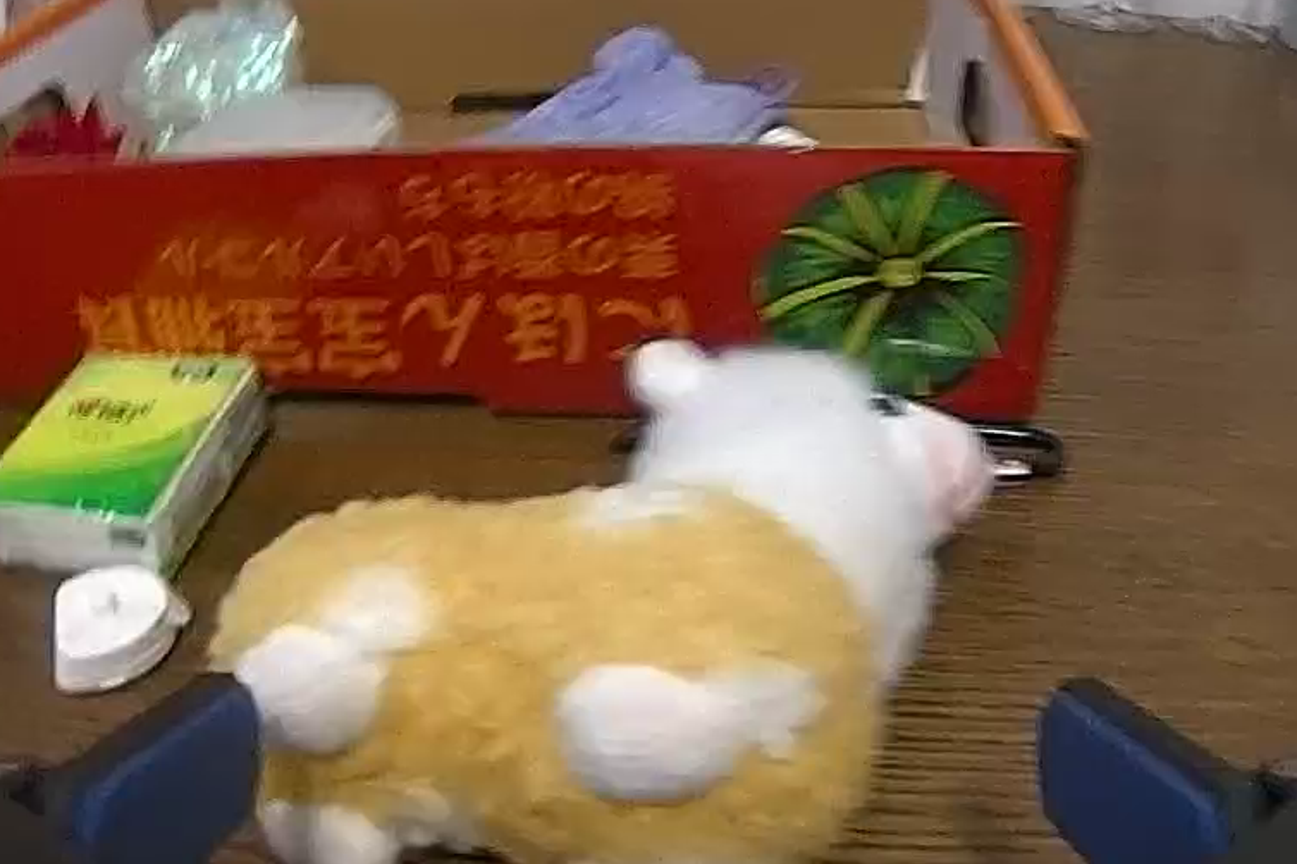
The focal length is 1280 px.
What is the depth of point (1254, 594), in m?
0.245
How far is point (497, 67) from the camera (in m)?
0.495
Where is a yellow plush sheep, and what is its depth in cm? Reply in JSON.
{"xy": [626, 689], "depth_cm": 15.8}
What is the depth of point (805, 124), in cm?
47.7
